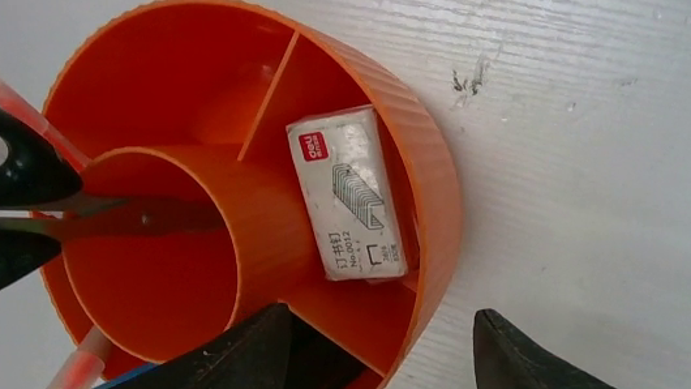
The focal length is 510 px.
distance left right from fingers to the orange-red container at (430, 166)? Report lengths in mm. right: 16
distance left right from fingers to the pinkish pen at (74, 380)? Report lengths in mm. left: 102
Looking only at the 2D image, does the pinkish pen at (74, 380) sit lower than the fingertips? yes
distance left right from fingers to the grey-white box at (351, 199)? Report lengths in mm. left: 9
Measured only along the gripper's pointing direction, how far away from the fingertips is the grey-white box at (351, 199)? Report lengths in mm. 35
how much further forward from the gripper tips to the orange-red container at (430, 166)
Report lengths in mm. 48
